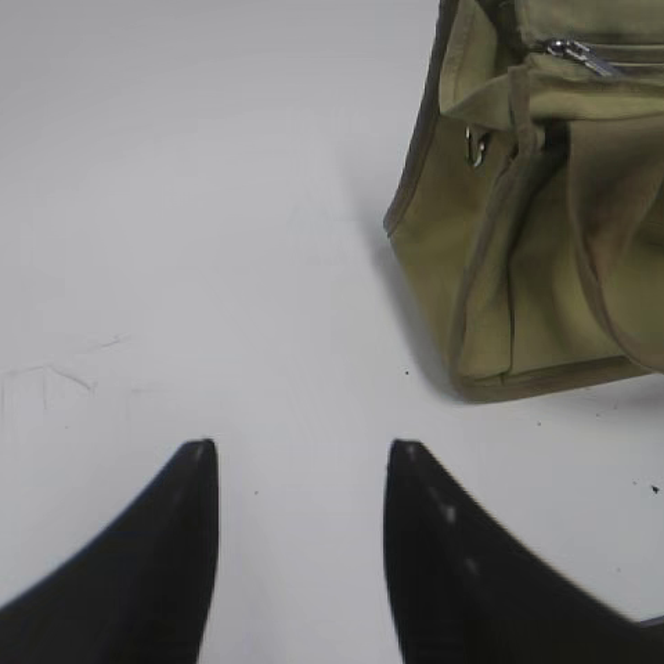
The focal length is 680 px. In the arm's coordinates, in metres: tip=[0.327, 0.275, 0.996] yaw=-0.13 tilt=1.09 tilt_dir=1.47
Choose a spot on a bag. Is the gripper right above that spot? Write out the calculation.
Bag: pixel (562, 235)
Going straight down, the gripper lands: below the picture
Gap right in the picture ~ 0.142 m
Gap up in the picture ~ 0.233 m
Picture right, in the arm's axes = (cos(yaw), sin(yaw)) = (cos(-0.13), sin(-0.13)) = (0.992, -0.130)
Picture up, in the arm's axes = (-sin(yaw), cos(yaw)) = (0.130, 0.992)
Move = gap right * picture right + gap up * picture up = 0.142 * (0.992, -0.130) + 0.233 * (0.130, 0.992) = (0.171, 0.213) m
Target = tip + move = (0.327, 0.275) + (0.171, 0.213) = (0.498, 0.488) m
Length of the move = sqrt(0.171**2 + 0.213**2) = 0.273 m
Lined up (within 0.02 m)? 0.273 >= 0.02, so no
